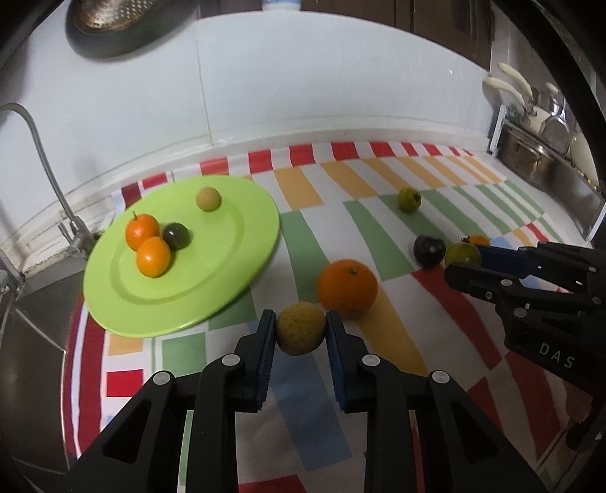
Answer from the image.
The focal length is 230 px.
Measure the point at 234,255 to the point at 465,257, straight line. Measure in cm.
17.9 centimeters

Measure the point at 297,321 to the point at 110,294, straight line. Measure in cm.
17.9 centimeters

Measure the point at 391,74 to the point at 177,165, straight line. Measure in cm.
38.8 centimeters

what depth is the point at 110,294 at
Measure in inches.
6.2 inches

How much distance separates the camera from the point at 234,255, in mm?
191 millimeters

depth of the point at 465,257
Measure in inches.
5.1 inches

